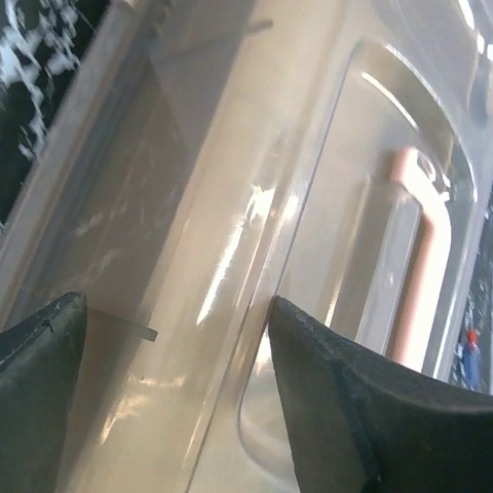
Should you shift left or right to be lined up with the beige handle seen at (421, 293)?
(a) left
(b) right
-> b
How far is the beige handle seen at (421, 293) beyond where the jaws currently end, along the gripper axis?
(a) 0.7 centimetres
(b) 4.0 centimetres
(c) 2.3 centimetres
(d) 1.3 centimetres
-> b
